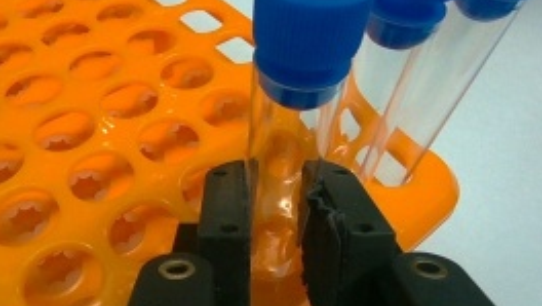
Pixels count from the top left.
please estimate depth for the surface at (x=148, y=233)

Roughly 112 mm.

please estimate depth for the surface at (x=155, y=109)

Roughly 137 mm.

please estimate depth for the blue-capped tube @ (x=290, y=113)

Roughly 60 mm.

